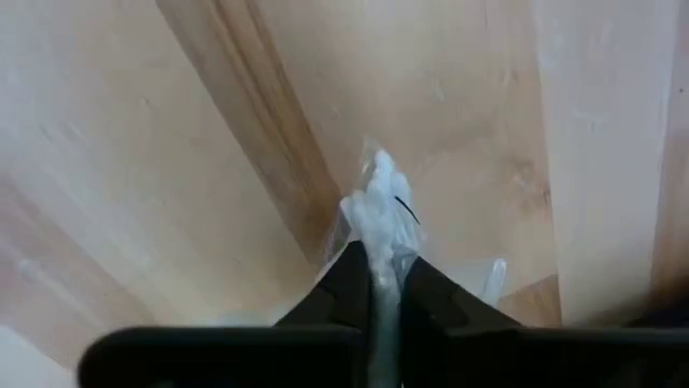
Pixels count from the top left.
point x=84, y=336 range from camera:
11.7 centimetres
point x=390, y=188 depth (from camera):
10.9 centimetres
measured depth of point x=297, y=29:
8.6 centimetres
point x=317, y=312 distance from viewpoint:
6.3 centimetres
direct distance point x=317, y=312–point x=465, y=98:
7.4 centimetres
